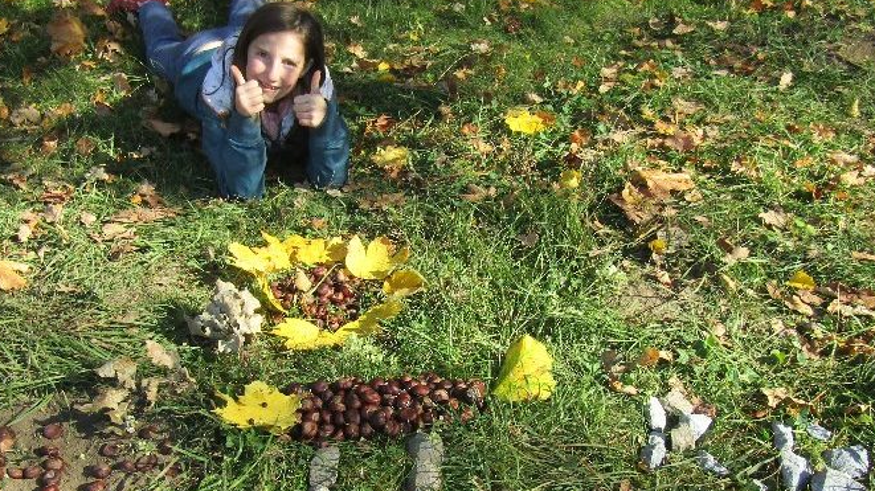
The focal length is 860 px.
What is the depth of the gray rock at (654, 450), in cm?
302.9
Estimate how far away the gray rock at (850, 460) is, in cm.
298.4
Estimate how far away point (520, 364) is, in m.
3.207
